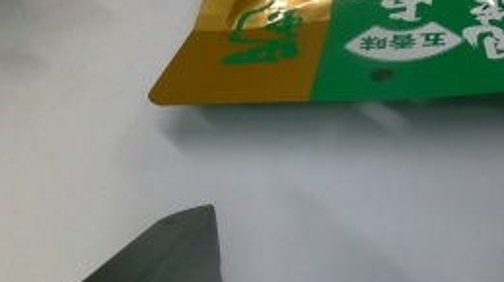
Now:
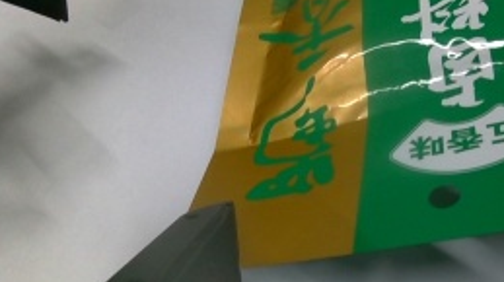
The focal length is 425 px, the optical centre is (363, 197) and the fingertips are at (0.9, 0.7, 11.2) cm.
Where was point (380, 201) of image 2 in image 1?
[333, 72]
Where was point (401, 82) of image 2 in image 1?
out of view
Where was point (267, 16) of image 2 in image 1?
out of view
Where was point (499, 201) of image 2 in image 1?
[419, 81]
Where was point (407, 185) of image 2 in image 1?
[355, 65]
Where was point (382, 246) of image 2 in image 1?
[332, 99]
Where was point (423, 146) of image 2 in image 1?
[370, 42]
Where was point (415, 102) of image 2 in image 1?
[369, 13]
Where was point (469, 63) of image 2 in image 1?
out of view
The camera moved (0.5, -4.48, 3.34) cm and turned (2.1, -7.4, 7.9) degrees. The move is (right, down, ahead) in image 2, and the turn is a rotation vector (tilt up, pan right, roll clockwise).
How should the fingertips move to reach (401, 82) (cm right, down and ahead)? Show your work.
In image 1: out of view, so can't triangulate
Depth ≈ 13.5 cm
Right of the camera = (x - centre x) * depth / focal length = (401 - 363) * 13.5 / 425 = 1.2 cm
Down from the camera = (y - centre y) * depth / focal length = (82 - 197) * 13.5 / 425 = -3.7 cm
Offset = (right, down, depth) - fingertips = (1.2, -3.7, 13.5) - (0.9, 0.7, 11.2) = (0.3, -4.4, 2.3) cm
If I closed now, would that point be between the fingertips? no
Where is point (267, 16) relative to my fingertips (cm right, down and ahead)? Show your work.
In image 1: out of view, so can't triangulate
Depth ≈ 18.1 cm
Right of the camera = (x - centre x) * depth / focal length = (267 - 363) * 18.1 / 425 = -4.1 cm
Down from the camera = (y - centre y) * depth / focal length = (16 - 197) * 18.1 / 425 = -7.7 cm
Offset = (right, down, depth) - fingertips = (-4.1, -7.7, 18.1) - (0.9, 0.7, 11.2) = (-5.0, -8.4, 6.9) cm
If I closed now, would that point be between the fingertips? no
